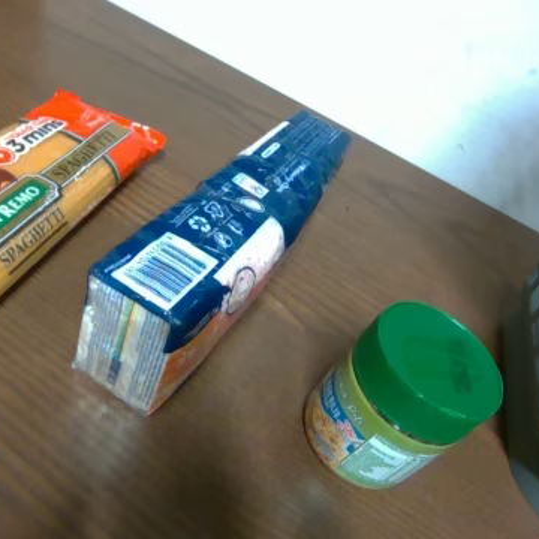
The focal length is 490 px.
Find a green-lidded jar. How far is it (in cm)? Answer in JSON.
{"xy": [399, 402], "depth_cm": 21.5}
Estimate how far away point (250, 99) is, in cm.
55.7
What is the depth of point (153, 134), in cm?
39.2
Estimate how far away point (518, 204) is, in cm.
55.5
